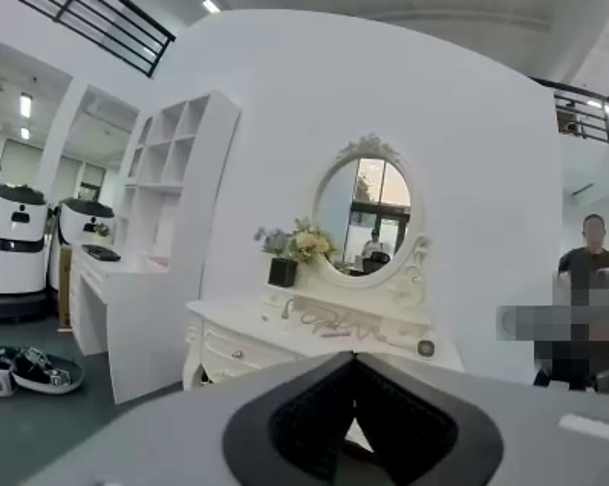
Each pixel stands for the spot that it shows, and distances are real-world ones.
[request] Now find how far pixel (539,327) is from pixel (179,359). Use a full sentence.
[reply] From pixel (179,359) to pixel (539,327) it is 1.83 m.
[request] What is the depth value of pixel (539,327)? Use a full sentence.
[reply] The depth of pixel (539,327) is 0.13 m.
[request] Depth to pixel (179,359), please. Use a full sentence.
[reply] Pixel (179,359) appears at a camera distance of 1.44 m.
